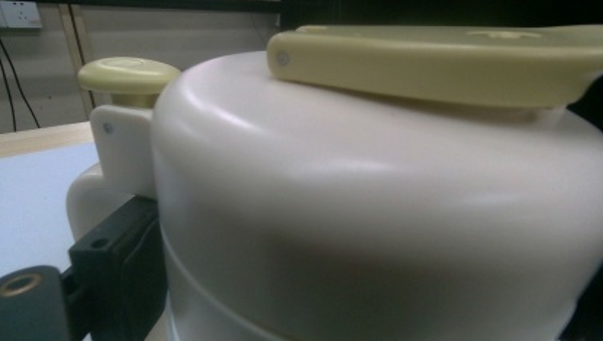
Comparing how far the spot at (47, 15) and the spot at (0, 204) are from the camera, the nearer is the spot at (0, 204).
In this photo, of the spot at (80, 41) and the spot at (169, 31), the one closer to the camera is the spot at (80, 41).
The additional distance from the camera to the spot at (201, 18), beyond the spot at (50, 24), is 0.308 metres.
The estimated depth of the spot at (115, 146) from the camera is 0.083 metres.
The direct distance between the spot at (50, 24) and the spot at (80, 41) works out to 0.094 metres.
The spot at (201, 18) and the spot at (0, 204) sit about 1.359 metres from each other.
